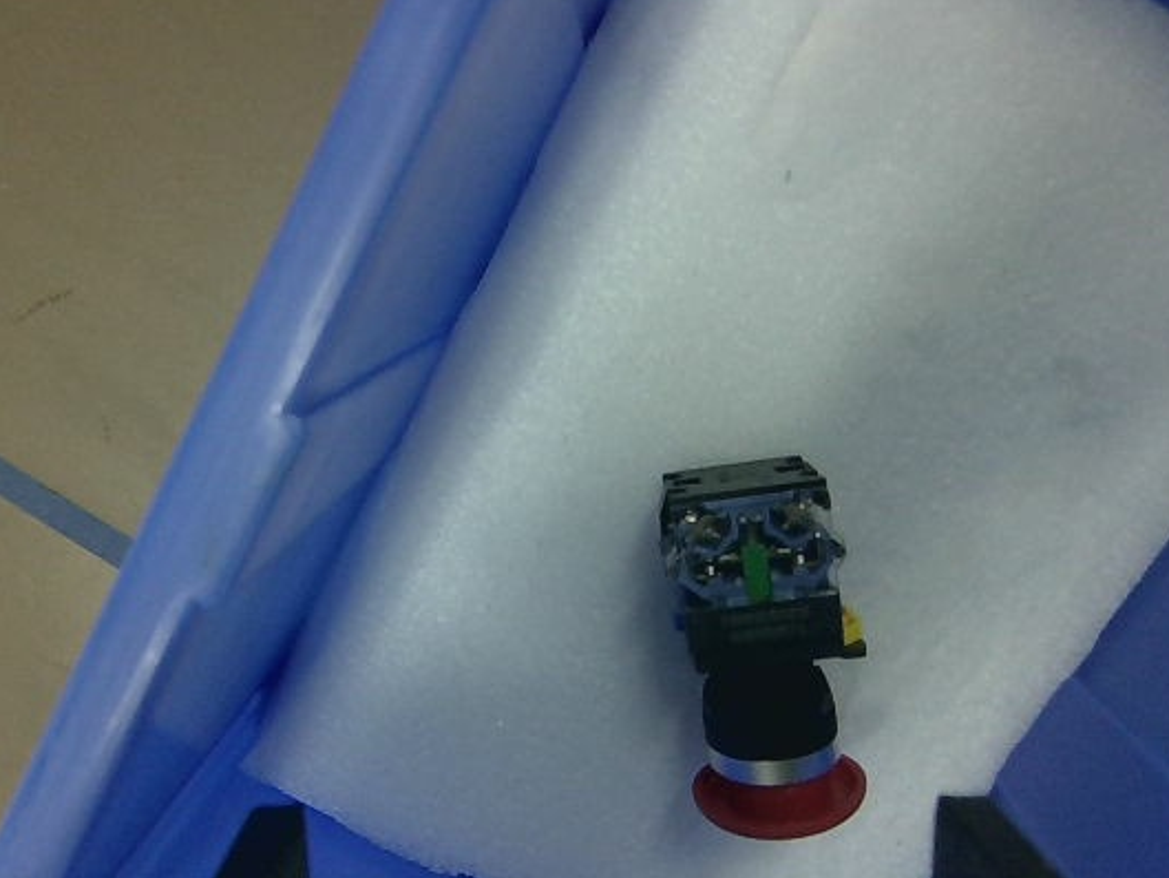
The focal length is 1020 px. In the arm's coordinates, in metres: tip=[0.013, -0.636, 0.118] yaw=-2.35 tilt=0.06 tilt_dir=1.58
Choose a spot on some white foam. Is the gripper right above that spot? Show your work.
White foam: pixel (876, 204)
Going straight down, the gripper lands at: (602, 636)
Gap right in the picture ≈ 0.061 m
Gap up in the picture ≈ 0.101 m
Picture right, in the arm's axes = (cos(yaw), sin(yaw)) = (cos(-2.35), sin(-2.35)) = (-0.703, -0.711)
Picture up, in the arm's axes = (-sin(yaw), cos(yaw)) = (0.711, -0.703)
Move = gap right · picture right + gap up · picture up = 0.061 · (-0.703, -0.711) + 0.101 · (0.711, -0.703) = (0.029, -0.114) m
Goal = tip + move = (0.013, -0.636) + (0.029, -0.114) = (0.042, -0.750) m
Distance to move = √(0.029² + (-0.114)²) = 0.118 m
Lined up (within 0.02 m)? 0.118 ≥ 0.02, so no
